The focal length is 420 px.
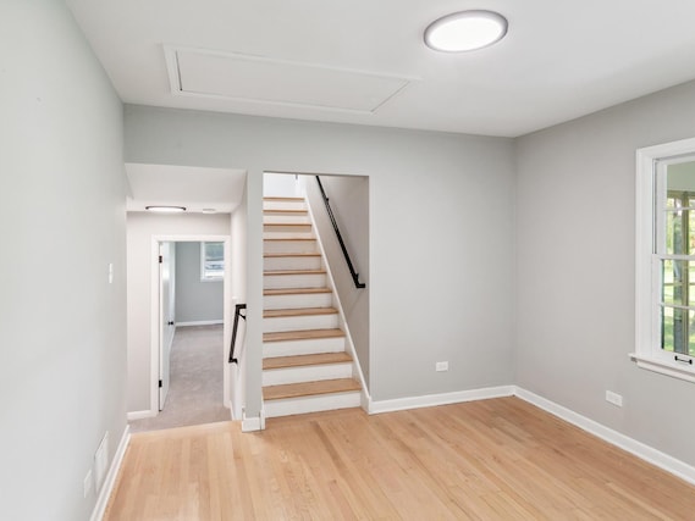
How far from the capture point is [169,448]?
296cm

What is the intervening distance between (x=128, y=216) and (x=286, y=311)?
7.92 feet

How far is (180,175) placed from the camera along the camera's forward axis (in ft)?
10.8

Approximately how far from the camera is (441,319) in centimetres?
386

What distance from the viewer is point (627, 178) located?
2.98m

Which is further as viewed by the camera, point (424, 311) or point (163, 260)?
point (163, 260)

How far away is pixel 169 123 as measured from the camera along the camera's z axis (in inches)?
120

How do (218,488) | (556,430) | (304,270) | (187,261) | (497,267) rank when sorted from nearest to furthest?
(218,488) → (556,430) → (497,267) → (304,270) → (187,261)

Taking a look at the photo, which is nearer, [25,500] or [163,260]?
[25,500]

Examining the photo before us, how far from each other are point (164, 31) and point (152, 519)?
249cm

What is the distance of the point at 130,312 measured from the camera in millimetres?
5147

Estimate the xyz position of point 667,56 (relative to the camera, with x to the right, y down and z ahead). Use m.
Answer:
(1.71, -1.09, 2.27)

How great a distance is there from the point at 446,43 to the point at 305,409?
2.91 meters

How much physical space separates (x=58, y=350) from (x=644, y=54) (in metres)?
3.12

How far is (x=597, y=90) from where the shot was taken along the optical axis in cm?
275

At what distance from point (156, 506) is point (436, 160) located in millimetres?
3308

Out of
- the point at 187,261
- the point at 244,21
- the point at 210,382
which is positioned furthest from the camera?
the point at 187,261

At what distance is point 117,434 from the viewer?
108 inches

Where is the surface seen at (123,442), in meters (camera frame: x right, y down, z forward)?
(-1.57, 1.28, 2.90)

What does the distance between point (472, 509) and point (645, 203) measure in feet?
7.47

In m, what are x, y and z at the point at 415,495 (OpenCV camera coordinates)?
(0.40, 1.37, 2.44)

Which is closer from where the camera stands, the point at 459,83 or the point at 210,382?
the point at 459,83

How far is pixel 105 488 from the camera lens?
2.32 meters
